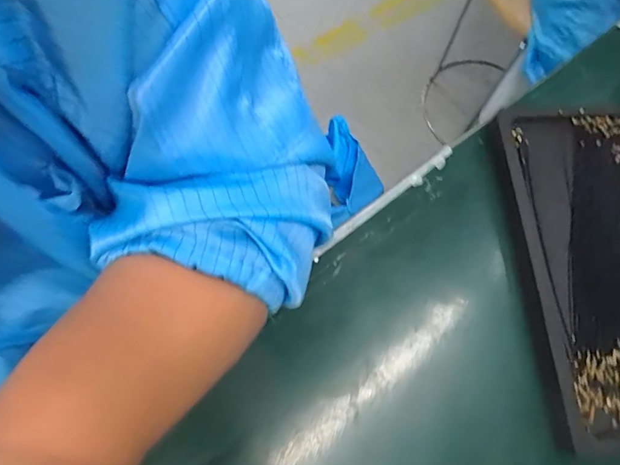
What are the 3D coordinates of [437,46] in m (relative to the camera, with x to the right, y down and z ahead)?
(0.416, -0.606, 1.227)

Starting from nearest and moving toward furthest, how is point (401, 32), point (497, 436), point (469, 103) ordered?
point (497, 436)
point (469, 103)
point (401, 32)

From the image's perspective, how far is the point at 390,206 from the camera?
11.95 inches

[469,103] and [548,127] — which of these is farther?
[469,103]

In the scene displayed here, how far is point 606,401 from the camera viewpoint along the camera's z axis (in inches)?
9.81

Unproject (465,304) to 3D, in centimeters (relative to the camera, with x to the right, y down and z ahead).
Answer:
(11.2, 5.1, 28.0)

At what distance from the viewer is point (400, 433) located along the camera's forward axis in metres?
0.288

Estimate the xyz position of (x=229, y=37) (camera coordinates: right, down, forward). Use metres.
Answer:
(-0.029, -0.073, 0.152)

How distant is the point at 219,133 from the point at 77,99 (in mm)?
47

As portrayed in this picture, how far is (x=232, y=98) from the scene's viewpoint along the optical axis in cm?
15.9

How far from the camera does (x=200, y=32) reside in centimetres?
14.4

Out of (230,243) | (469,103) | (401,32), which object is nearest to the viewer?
(230,243)

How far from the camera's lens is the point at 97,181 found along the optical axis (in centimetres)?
17.4

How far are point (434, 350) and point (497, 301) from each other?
0.057m

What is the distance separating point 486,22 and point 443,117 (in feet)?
1.020

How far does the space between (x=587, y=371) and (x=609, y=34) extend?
12.93 inches

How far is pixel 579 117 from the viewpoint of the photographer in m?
0.300

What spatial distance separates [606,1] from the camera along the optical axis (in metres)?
0.610

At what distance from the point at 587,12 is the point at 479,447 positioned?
749 mm

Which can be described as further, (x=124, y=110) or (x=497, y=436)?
(x=497, y=436)

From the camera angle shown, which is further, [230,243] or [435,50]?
[435,50]

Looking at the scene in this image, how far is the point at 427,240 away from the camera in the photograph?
11.60 inches

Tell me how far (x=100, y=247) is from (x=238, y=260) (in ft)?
0.204
